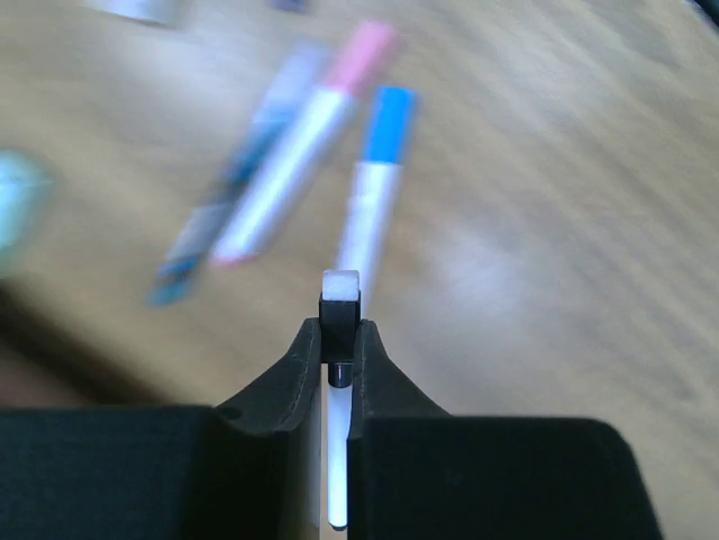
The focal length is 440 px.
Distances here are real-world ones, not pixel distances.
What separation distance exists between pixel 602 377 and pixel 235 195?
7.66 inches

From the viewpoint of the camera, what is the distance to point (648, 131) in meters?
0.18

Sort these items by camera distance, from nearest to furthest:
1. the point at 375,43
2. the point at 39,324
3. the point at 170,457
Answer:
the point at 170,457 < the point at 375,43 < the point at 39,324

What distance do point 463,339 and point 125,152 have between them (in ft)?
0.59

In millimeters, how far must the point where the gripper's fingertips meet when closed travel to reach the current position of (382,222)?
66

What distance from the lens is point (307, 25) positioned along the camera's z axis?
0.17 meters

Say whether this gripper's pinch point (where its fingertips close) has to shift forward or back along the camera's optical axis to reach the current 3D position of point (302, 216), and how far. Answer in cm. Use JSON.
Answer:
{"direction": "forward", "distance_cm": 5.1}

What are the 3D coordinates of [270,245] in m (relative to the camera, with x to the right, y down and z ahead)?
(-0.043, -0.014, 0.206)

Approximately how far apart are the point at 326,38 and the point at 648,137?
136 millimetres

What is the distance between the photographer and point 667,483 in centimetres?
23.0

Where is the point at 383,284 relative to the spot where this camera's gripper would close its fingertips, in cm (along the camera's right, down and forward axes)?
(1.6, -1.5, 5.8)

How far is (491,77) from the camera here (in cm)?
17.4

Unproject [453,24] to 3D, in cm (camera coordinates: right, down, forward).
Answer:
(3.5, -9.7, 16.9)

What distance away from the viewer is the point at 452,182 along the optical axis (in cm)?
18.9

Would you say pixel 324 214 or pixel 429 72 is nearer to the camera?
pixel 429 72

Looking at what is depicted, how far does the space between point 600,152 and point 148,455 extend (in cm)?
19.7

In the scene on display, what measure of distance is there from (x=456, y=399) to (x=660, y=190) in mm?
132

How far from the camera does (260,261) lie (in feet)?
0.69

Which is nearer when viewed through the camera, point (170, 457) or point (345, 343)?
point (170, 457)

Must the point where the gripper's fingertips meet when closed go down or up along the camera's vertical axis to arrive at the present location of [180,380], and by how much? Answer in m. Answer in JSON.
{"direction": "down", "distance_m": 0.038}

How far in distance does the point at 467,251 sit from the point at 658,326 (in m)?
0.10

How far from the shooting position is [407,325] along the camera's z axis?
0.699 ft

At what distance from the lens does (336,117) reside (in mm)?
184

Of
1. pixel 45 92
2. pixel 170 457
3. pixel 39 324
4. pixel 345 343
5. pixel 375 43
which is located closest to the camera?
pixel 170 457

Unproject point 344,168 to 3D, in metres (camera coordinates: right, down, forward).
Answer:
(-0.008, -0.046, 0.191)

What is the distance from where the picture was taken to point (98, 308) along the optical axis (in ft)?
0.74
